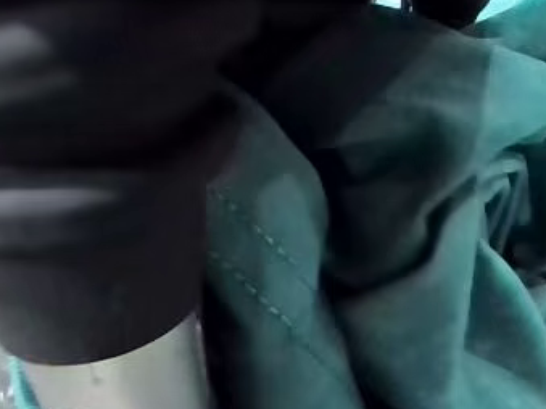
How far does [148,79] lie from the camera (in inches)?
1.77

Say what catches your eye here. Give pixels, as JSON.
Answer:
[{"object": "teal garment", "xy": [463, 268]}]

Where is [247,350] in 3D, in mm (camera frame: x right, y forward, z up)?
(-4, 76, -23)

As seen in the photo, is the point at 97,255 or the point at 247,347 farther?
the point at 247,347

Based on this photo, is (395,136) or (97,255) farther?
(395,136)

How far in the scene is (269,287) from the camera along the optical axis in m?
0.08

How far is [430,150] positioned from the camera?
0.09 meters

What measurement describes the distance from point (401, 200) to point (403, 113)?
15mm

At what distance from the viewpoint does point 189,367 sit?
0.06 metres

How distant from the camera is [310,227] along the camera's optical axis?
79 millimetres

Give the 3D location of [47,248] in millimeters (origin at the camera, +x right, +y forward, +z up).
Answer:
(-23, 49, -5)

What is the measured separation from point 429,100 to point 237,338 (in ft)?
0.17

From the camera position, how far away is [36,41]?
0.131ft

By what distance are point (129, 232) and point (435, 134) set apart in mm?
58

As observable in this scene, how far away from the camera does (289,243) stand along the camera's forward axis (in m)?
0.08

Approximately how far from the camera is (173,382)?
6.0cm
